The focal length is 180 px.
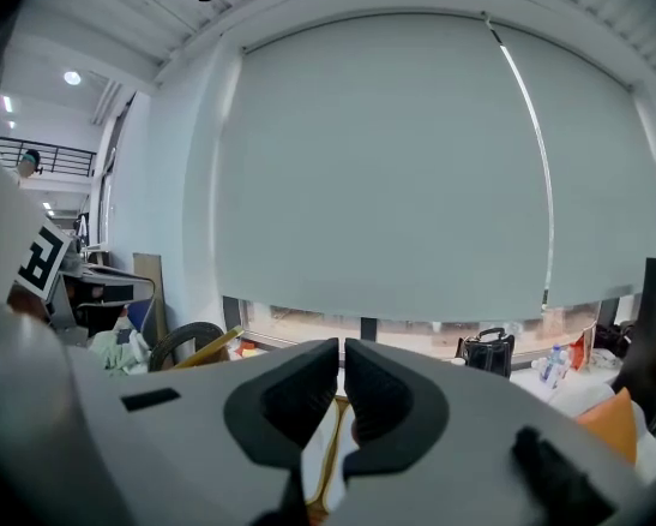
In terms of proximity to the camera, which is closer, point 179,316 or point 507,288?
point 507,288

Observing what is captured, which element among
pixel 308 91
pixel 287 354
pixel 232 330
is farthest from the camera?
pixel 308 91

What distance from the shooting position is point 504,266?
55.9 centimetres

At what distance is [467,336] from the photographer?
2.157 feet

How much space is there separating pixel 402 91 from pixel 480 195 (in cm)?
59.4

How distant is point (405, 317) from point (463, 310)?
0.251 meters

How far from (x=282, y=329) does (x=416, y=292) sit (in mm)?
971

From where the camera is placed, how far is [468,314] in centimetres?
63.0

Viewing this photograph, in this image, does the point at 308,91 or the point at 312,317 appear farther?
the point at 312,317

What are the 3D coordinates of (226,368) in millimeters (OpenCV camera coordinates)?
(-46, 47, 70)

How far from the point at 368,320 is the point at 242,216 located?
847mm

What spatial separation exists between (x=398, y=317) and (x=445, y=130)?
0.841 meters

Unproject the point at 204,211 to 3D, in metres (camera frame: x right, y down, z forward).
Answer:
(-0.748, -0.295, 0.958)

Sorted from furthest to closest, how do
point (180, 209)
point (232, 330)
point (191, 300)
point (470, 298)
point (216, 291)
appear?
point (216, 291) > point (191, 300) > point (180, 209) > point (470, 298) > point (232, 330)

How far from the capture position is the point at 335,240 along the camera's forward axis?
778 millimetres

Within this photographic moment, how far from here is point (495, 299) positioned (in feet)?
1.917

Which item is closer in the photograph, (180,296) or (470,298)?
(470,298)

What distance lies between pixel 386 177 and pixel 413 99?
0.420 meters

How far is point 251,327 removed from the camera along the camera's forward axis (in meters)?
1.292

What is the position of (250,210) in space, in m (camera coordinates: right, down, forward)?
(-0.422, -0.275, 0.915)

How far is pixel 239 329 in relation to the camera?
562 mm

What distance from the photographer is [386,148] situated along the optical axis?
657 millimetres

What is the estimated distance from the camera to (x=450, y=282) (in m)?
0.644
